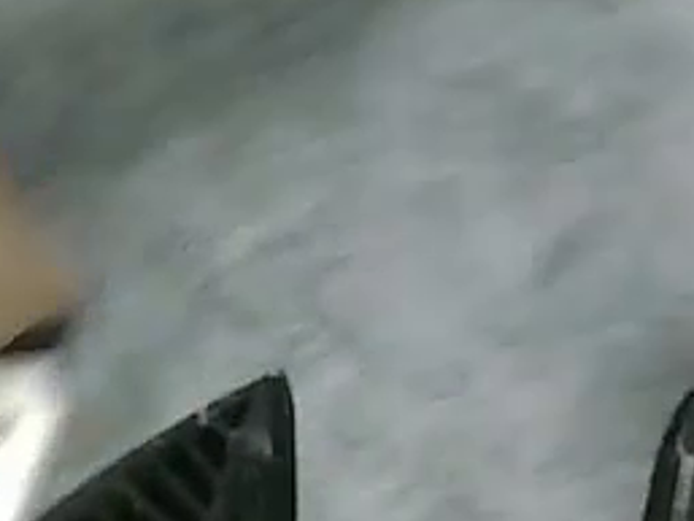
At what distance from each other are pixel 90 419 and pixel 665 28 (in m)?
0.110

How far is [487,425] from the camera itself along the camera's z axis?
193mm

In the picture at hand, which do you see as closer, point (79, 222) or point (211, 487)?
point (211, 487)

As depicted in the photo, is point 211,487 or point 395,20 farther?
point 395,20

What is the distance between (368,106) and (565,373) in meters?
0.052

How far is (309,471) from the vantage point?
198mm

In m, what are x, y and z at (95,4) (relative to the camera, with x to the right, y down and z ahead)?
(-0.039, -0.040, 0.191)

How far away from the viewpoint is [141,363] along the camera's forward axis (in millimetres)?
198

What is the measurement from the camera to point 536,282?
18.9 centimetres

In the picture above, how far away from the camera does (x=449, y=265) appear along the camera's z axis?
190 millimetres

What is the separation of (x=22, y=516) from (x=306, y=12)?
0.090 meters

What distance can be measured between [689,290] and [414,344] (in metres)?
0.044

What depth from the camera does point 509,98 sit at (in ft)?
0.609

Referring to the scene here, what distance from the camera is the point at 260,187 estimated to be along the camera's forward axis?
0.630 ft

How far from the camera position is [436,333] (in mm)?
192

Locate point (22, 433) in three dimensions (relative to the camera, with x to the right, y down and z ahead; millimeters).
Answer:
(-49, 26, 188)

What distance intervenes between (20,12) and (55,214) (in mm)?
32

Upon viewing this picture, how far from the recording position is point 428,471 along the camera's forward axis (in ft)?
0.641

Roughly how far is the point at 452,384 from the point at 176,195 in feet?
0.174

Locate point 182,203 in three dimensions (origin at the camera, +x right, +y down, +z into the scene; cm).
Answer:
(-2.6, -0.9, 19.4)

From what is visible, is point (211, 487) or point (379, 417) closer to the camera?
point (211, 487)
